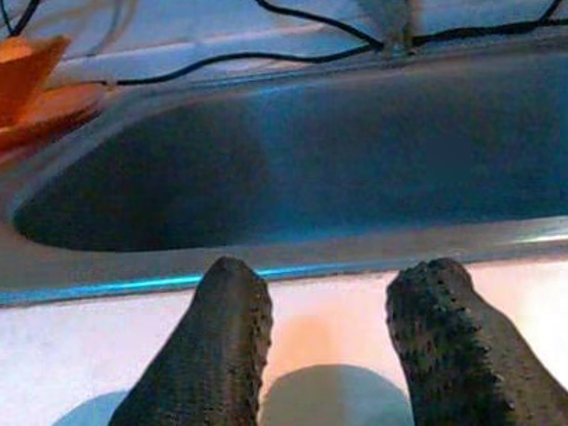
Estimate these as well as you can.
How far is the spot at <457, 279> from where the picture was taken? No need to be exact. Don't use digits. nine centimetres
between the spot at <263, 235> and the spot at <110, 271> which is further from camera the spot at <263, 235>
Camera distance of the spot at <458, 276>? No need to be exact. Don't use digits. nine centimetres
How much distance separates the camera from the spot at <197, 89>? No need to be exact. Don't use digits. fifty-one centimetres
